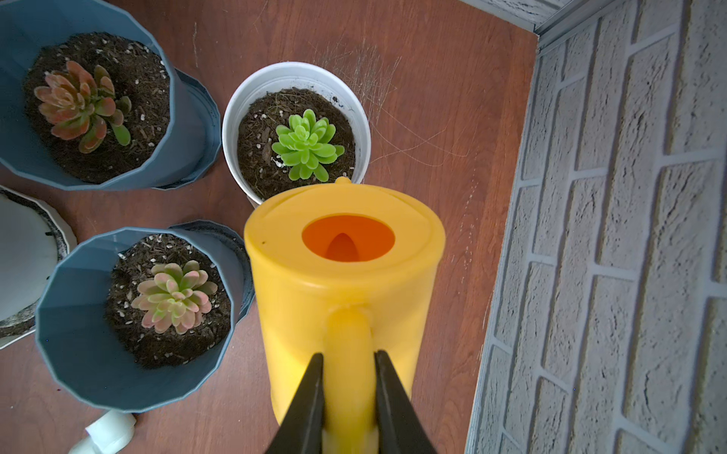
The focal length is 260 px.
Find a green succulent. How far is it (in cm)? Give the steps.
Pixel: (304, 148)
Edges: (283, 163), (334, 132)
Size in the image = √((334 − 283)² + (163 − 132)²) = 60 px
Actual size ≈ 5.5 cm
Distance = focal length × actual size ÷ size in the image = 260 × 5.5 ÷ 60 = 23.8 cm
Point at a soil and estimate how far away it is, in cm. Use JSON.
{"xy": [137, 71], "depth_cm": 22.4}
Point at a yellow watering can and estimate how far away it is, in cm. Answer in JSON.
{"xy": [316, 298], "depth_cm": 8.2}
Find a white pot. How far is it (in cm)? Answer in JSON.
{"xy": [286, 74], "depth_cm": 23.6}
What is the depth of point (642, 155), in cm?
29.5
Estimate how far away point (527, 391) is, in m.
0.377
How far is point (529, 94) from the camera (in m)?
0.422
